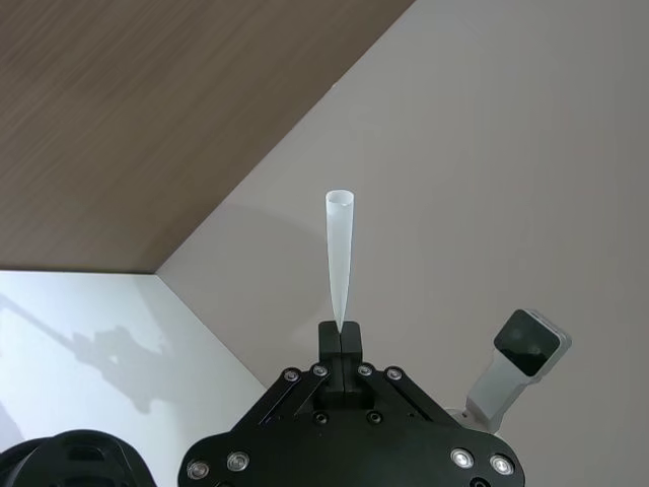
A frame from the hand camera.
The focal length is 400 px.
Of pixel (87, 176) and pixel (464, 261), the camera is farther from pixel (464, 261).
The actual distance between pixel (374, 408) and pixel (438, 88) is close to 63 cm.
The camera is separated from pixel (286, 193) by 71 cm.
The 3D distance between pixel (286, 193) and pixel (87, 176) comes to 34 cm.
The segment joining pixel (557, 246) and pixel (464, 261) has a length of 14 cm.
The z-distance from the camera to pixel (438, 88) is 66 cm.
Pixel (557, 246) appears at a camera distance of 63 cm.
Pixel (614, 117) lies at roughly 61 cm from the camera.
